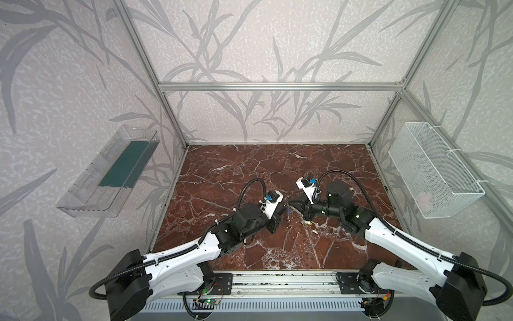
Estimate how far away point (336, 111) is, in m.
1.114
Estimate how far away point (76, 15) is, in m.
0.578
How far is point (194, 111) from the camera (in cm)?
109.3
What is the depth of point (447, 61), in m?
0.758
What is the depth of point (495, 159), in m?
0.601
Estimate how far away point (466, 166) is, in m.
0.651
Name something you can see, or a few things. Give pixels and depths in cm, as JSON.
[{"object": "pink object in basket", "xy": [423, 198], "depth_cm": 75.8}, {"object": "white wire mesh basket", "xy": [439, 190], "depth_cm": 77.1}, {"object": "small circuit board", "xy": [198, 304], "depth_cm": 73.7}, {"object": "green felt pad", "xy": [131, 163], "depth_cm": 65.4}, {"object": "aluminium base rail", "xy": [316, 283], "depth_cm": 77.0}]
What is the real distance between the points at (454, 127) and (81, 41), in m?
1.286
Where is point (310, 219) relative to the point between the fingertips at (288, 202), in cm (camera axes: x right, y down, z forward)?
6.3, 4.0, -8.3
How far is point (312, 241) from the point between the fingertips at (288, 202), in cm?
26.0
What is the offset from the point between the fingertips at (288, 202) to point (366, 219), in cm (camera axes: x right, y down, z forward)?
20.2, 1.0, -18.2
